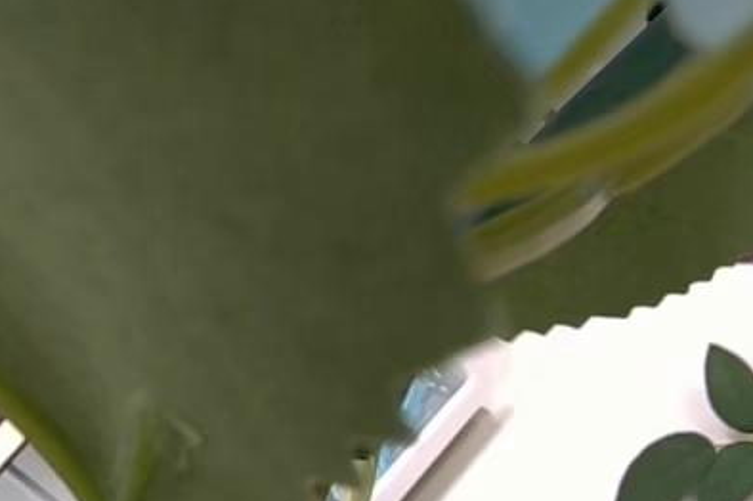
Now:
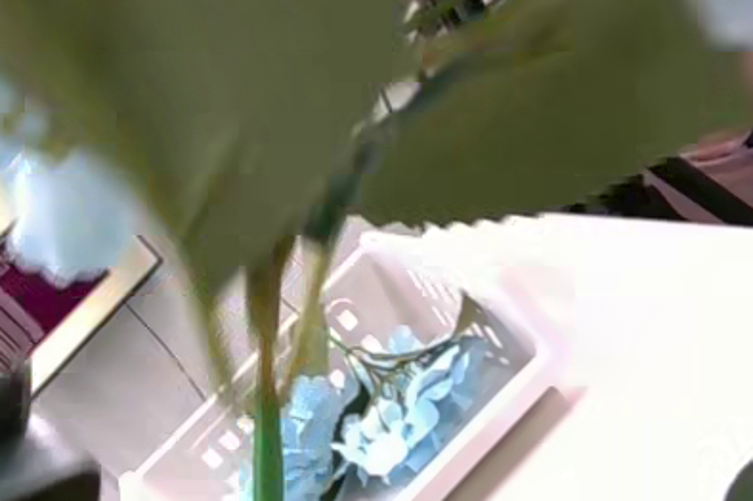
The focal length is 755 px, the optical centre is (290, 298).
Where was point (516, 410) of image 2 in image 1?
[451, 430]
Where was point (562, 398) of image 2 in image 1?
[492, 418]
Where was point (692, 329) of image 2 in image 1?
[597, 351]
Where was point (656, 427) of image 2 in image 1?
[567, 436]
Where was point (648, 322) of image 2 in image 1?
[563, 346]
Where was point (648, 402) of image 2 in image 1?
[561, 416]
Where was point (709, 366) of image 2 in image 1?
[610, 381]
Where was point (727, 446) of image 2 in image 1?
[621, 448]
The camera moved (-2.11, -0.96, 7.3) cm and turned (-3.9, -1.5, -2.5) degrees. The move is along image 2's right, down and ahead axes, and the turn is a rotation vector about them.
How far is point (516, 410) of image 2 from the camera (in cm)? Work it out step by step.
Match in image 1: (451, 430)
Lens distortion: small
Without the rotation = (451, 430) rotated by (3.9, 1.5, 2.5) degrees = (465, 385)
Parallax in x = 465 - 516 = -51 px
Pixels from centre = 465 - 290 = 175 px
Depth = (focal length * move right - pixels from centre * move ahead) / parallax = (755 * (-2.11) - 175 * 7.3) / (-51) = (-1593.05 - 1277.5) / (-51) = -2870.55 / (-51) = 56.3 cm
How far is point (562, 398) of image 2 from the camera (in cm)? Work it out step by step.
Match in image 1: (492, 418)
Lens distortion: small
Without the rotation = (492, 418) rotated by (3.9, 1.5, 2.5) degrees = (507, 376)
Parallax in x = 507 - 562 = -55 px
Pixels from centre = 507 - 290 = 217 px
Depth = (focal length * move right - pixels from centre * move ahead) / parallax = (755 * (-2.11) - 217 * 7.3) / (-55) = (-1593.05 - 1584.1) / (-55) = -3177.15 / (-55) = 57.8 cm
